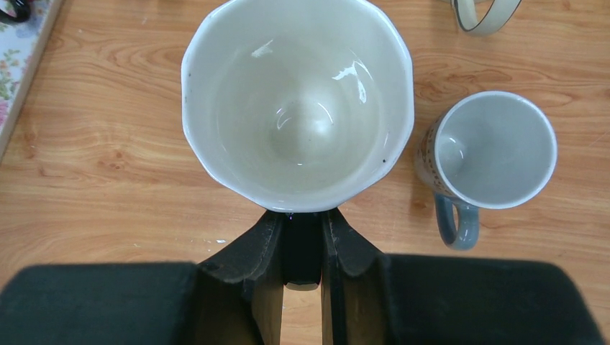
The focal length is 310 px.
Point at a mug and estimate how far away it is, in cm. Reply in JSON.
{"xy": [485, 156], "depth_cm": 22.3}
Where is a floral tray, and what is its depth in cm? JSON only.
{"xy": [24, 37], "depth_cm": 29.4}
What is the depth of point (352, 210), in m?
0.268
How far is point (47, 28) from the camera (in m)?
0.288
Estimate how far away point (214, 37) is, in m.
0.111
